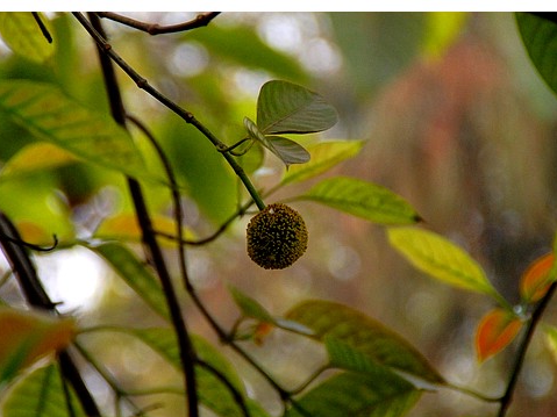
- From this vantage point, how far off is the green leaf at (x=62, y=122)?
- Approximately 59.0 centimeters.
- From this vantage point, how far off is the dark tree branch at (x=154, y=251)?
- Approximately 71.2 centimeters.
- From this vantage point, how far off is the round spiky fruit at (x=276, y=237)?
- Approximately 50.5 centimeters.
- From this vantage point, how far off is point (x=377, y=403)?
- Approximately 64.6 centimeters.
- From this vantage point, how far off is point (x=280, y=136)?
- Approximately 49.4 centimeters.
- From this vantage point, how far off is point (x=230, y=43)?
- Approximately 98.4 centimeters.
